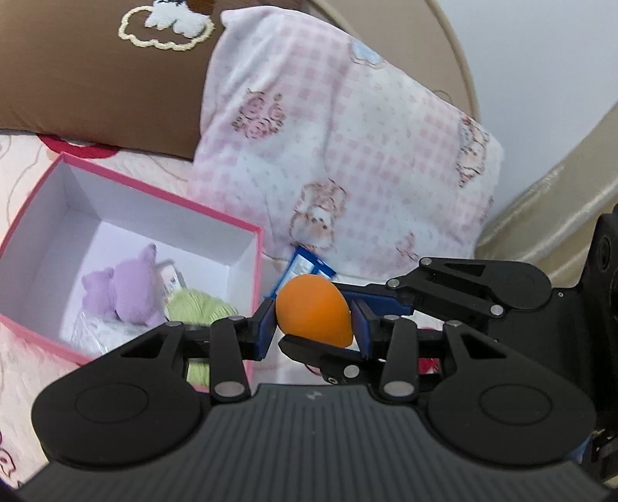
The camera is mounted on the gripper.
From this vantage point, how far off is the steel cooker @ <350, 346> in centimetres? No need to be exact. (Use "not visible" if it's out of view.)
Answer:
not visible
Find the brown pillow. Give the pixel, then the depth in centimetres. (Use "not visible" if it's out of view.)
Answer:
<96, 77>, 29cm
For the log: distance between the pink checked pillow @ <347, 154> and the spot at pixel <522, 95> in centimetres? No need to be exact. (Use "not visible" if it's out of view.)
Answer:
Straight line: 53cm.
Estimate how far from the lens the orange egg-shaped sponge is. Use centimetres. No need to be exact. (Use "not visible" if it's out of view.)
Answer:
That's 14cm.
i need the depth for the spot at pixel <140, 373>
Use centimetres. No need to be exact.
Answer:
Roughly 6cm from the viewpoint.
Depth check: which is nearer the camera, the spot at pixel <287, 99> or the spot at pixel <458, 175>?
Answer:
The spot at pixel <287, 99>, by the look of it.
